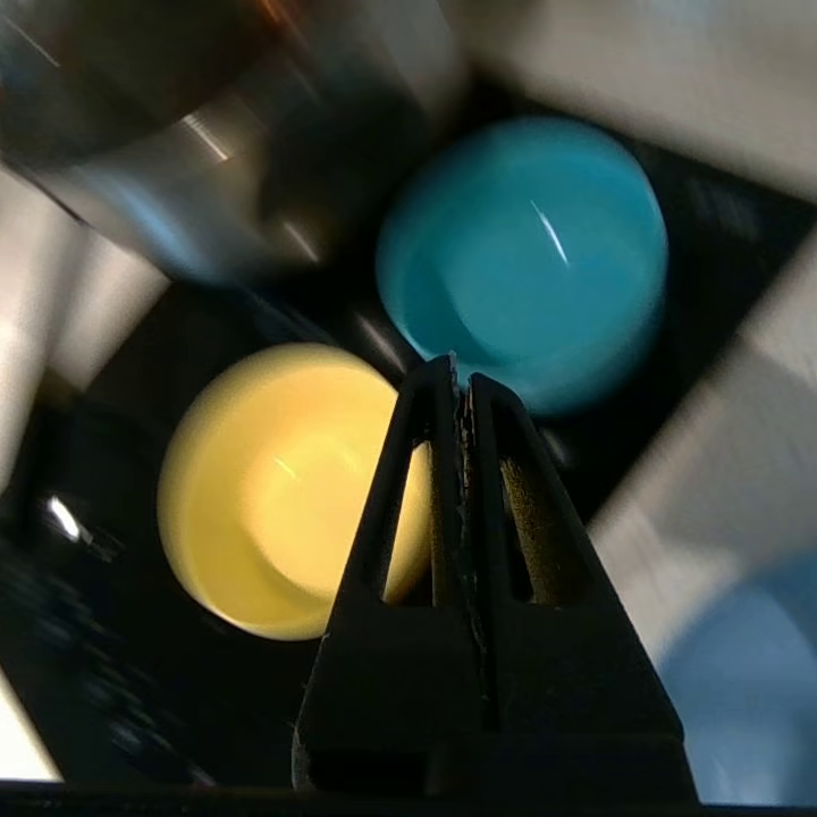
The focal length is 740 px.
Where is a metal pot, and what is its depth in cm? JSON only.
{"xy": [221, 123], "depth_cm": 29.2}
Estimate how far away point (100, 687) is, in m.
0.364
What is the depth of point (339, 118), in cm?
31.1
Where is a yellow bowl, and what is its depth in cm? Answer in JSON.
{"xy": [271, 457], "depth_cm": 35.2}
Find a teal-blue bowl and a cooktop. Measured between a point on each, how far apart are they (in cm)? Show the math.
Teal-blue bowl: at (523, 234), depth ~ 33.1 cm
Cooktop: at (160, 696), depth ~ 34.9 cm
Difference in the image plane ~ 27.3 cm
Depth difference = 34.9 - 33.1 = 1.8 cm
Straight-line distance = sqrt(difference in the image plane**2 + depth difference**2) = sqrt(27.3**2 + 1.8**2) = 27.4 cm
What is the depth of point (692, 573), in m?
0.265
